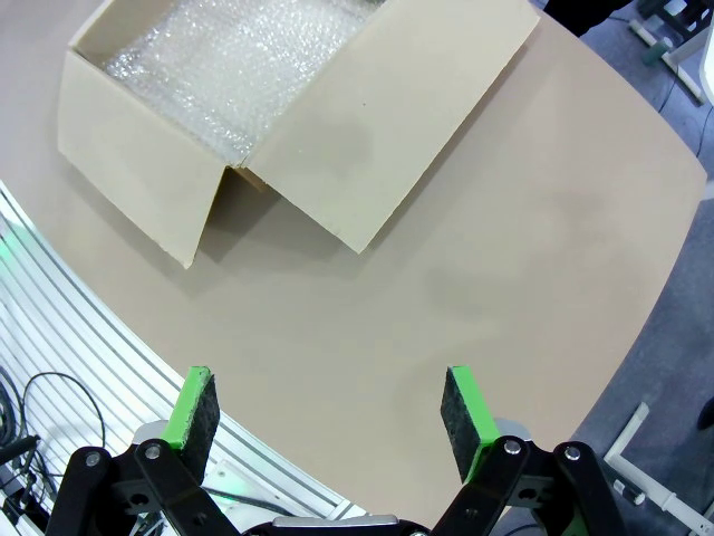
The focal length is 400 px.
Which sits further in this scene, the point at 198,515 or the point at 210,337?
the point at 210,337

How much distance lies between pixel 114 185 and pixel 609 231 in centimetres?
51.6

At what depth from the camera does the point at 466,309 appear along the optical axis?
0.382 m

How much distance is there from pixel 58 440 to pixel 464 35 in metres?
0.840

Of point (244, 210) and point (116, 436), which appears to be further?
point (116, 436)

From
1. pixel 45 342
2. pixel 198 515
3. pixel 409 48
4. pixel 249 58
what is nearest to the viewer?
pixel 198 515

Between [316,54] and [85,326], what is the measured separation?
511mm

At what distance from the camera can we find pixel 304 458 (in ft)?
1.254

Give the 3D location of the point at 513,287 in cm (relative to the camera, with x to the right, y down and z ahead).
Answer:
(15.5, 1.1, 38.1)

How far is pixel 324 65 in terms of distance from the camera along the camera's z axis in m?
0.291

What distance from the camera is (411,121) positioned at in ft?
1.093

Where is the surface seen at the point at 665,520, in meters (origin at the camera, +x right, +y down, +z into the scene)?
(1.398, 1.112, 1.191)

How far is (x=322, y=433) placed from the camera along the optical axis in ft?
1.254

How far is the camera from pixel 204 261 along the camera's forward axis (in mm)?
387

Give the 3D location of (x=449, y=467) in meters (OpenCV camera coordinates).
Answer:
(0.095, 0.198, 0.380)

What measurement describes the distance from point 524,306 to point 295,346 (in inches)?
9.09

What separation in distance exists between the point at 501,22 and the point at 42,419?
35.27 inches

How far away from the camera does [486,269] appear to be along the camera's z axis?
38.2cm

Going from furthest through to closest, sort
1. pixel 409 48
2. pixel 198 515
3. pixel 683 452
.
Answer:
pixel 683 452
pixel 409 48
pixel 198 515

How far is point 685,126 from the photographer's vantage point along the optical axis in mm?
1207

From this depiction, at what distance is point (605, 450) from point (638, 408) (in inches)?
8.03

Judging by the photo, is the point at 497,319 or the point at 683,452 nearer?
the point at 497,319

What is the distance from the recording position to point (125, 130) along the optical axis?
29.9 centimetres
